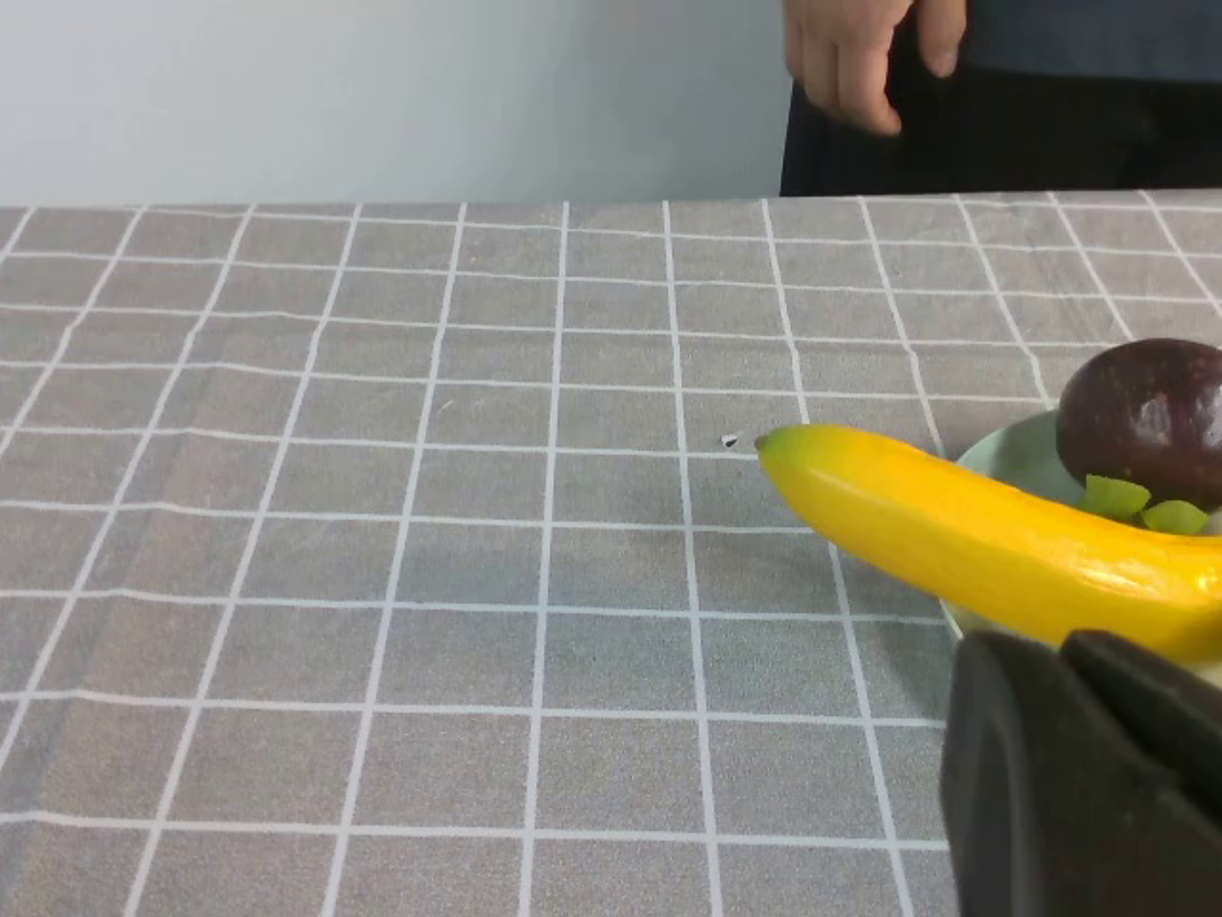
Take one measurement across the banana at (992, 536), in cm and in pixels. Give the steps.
Actual span ≈ 3.8 cm
Edges: (971, 610), (1008, 486)
Span in pixels = √((1008 - 971)² + (610 - 486)²) = 129 px
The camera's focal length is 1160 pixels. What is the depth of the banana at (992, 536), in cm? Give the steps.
Distance from the camera = focal length · actual span / span in pixels = 1160 · 3.8 / 129 = 34.2 cm
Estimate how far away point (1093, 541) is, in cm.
32.7
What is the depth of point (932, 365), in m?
0.474
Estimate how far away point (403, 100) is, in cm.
73.3
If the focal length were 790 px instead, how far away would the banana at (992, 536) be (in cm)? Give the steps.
Distance from the camera = focal length · actual span / span in pixels = 790 · 3.8 / 129 = 23.3 cm
